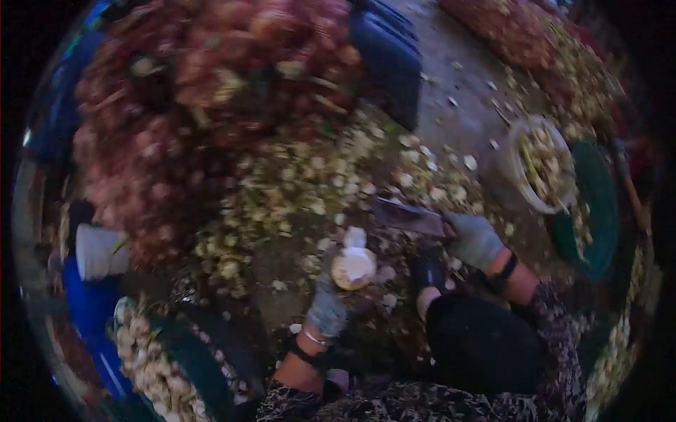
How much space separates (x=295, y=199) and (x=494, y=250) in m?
0.537

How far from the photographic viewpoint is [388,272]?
0.586 m

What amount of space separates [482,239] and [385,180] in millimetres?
379

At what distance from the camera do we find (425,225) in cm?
32.7

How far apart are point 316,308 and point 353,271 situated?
0.083 m

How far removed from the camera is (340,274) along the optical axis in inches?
10.51

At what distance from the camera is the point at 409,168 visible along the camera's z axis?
0.637 meters

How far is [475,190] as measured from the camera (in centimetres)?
57.5

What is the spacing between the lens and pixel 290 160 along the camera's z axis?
61.3cm

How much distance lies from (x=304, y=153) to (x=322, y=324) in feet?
1.664

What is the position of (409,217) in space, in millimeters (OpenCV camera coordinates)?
(110, 3, 330)

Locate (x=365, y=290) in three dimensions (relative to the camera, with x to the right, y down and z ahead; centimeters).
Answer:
(3.2, 9.3, 25.7)

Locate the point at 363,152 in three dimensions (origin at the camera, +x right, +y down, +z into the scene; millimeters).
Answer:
(76, -197, 658)

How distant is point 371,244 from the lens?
597mm

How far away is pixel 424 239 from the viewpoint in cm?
56.4

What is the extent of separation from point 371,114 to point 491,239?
0.533 m

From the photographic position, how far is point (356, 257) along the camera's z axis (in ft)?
0.902
